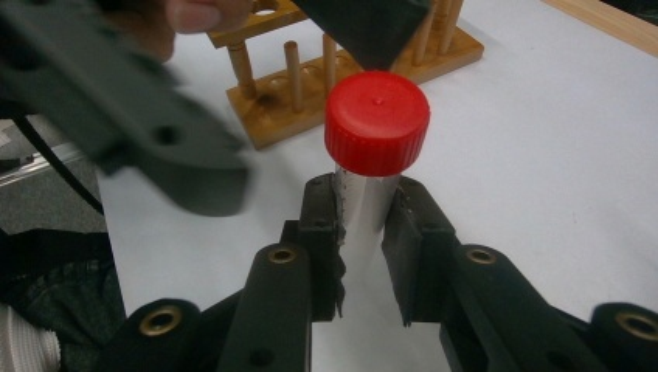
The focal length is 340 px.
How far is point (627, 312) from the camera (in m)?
0.055
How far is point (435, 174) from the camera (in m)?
0.256
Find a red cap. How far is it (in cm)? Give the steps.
Location: (377, 107)
Edges: (374, 176), (379, 72)
Size in the image = √((379 - 374)² + (176 - 72)²) = 104 px
Real size ≈ 1.8 cm
Distance = focal length · real size / size in the image = 340 · 1.8 / 104 = 5.9 cm
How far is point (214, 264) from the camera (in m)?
0.219
